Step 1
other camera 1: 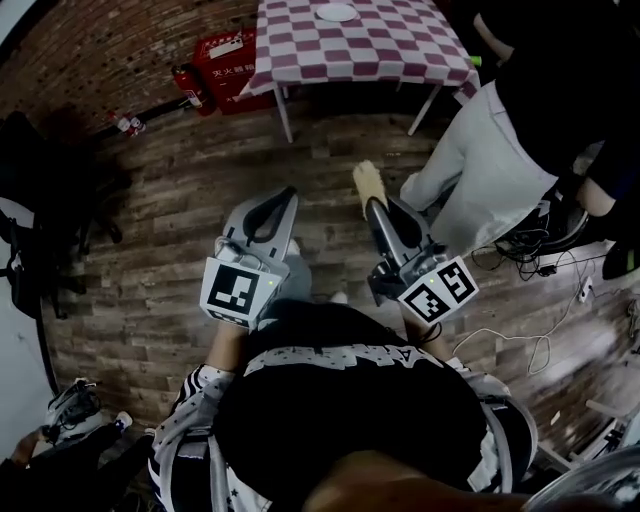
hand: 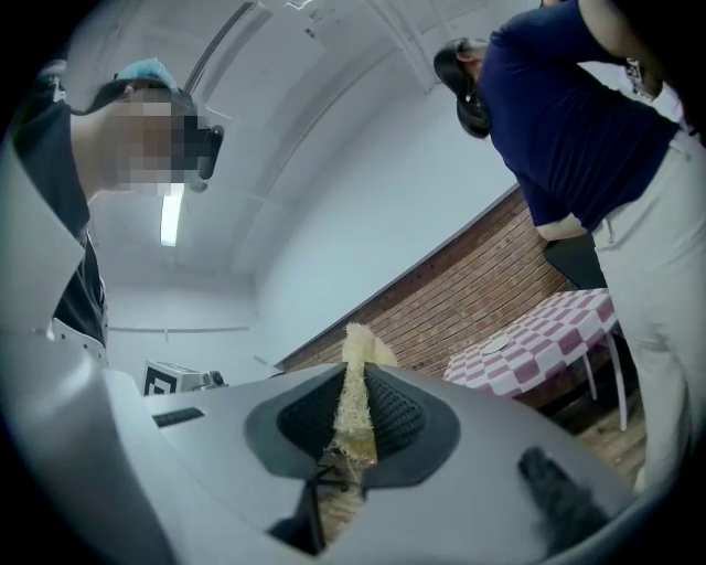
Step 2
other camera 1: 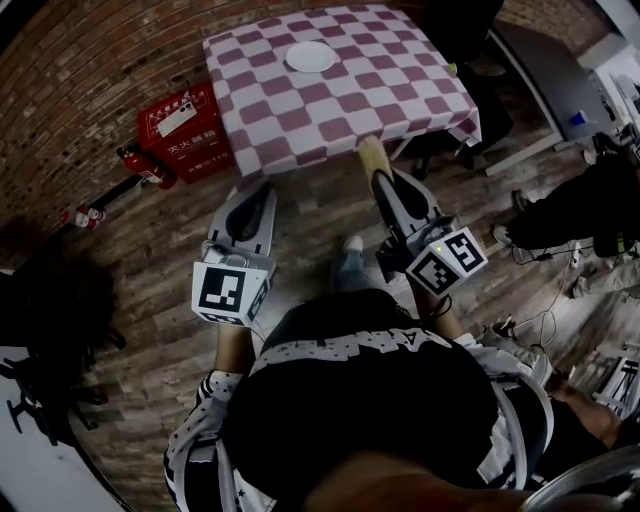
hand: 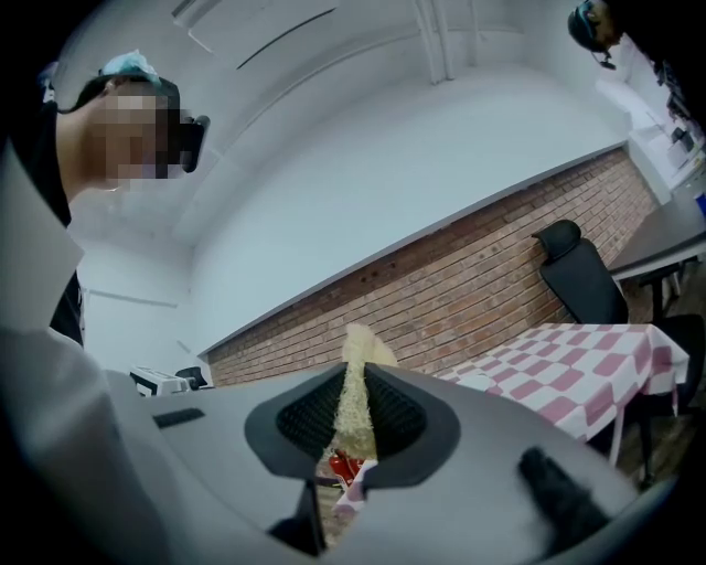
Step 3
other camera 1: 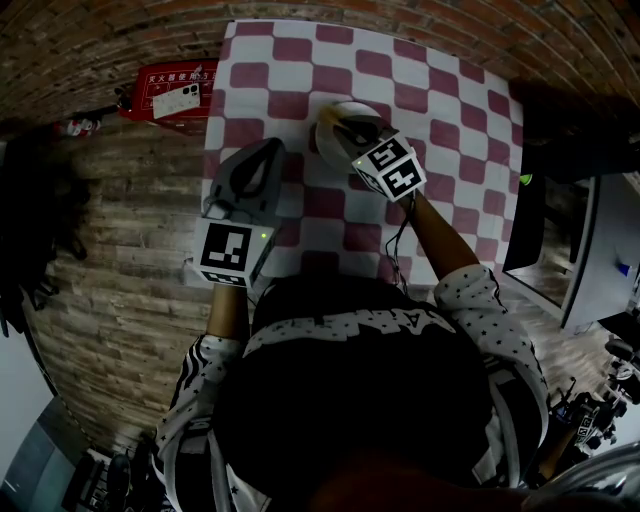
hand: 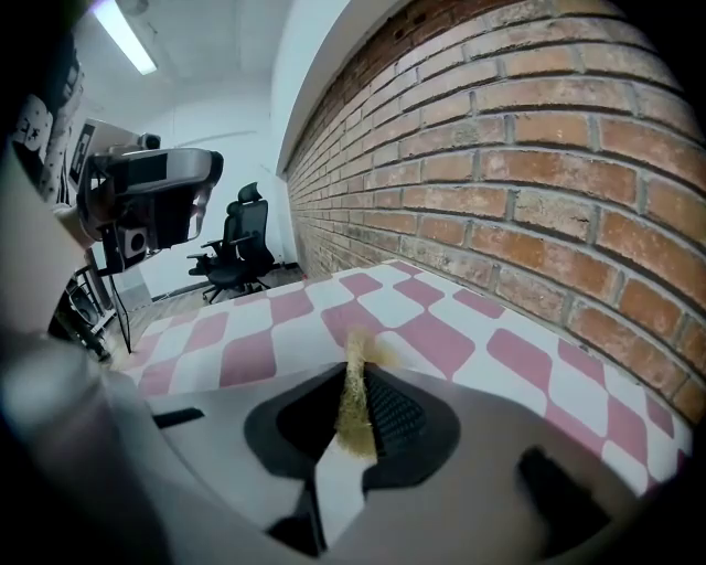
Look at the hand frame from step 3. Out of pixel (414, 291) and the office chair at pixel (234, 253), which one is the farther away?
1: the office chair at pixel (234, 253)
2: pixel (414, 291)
1
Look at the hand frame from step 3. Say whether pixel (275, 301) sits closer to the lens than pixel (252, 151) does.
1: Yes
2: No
1
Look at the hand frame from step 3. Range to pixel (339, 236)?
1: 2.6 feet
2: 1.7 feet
1
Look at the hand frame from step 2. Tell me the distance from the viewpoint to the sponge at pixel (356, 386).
0.3 feet
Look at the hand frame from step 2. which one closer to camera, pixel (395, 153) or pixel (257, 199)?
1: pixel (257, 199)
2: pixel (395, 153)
2
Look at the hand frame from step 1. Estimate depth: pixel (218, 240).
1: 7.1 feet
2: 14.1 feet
1
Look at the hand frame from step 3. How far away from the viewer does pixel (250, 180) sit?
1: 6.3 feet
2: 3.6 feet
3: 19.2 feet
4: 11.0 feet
1
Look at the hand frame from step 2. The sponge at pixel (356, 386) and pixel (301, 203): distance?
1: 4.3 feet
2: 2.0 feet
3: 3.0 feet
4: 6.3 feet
1
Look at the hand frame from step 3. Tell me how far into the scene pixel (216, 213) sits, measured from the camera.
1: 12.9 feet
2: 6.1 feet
2
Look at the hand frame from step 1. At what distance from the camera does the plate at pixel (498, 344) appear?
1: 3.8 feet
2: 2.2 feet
2
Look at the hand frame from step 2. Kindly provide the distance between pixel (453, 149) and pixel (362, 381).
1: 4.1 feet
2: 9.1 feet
1
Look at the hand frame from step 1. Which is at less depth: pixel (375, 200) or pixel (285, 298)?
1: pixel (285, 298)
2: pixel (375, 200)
2
